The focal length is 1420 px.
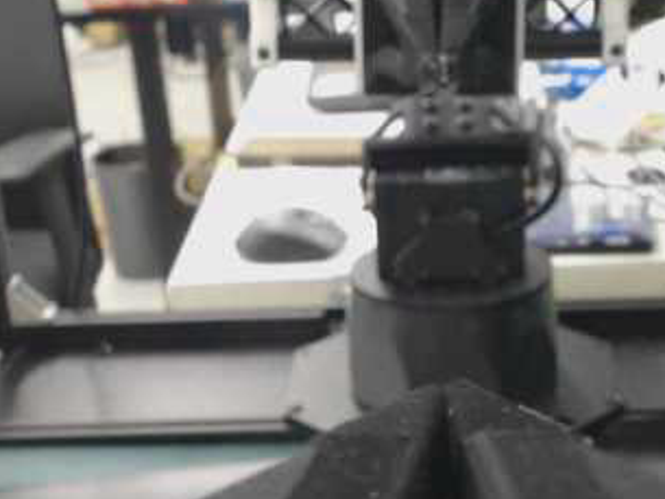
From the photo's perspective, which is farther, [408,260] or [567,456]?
[408,260]

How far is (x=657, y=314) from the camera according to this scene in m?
0.917

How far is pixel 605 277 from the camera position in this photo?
114.3 centimetres

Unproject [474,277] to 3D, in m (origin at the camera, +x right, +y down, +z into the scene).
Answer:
(0.078, 0.015, 0.776)

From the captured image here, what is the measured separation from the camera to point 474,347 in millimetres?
769

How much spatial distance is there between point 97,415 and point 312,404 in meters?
0.137

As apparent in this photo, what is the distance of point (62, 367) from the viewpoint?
2.992 ft

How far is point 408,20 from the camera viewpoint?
62.0 centimetres

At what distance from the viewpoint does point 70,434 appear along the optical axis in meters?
0.812

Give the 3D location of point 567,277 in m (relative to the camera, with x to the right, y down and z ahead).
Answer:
(0.191, 0.023, 1.144)

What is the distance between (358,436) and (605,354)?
0.744m

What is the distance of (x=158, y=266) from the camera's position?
252.9 cm

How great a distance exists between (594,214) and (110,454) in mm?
576

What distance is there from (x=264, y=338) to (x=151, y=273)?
1636 mm

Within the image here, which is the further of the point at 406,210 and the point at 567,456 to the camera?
the point at 406,210

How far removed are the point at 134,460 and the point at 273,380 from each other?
12.0 centimetres

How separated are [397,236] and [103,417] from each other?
0.219m

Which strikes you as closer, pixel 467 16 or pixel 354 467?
pixel 354 467

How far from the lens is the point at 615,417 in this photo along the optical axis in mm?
801

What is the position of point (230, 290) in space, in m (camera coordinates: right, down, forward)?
(-0.082, 0.033, 1.145)

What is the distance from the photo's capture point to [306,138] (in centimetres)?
141.9
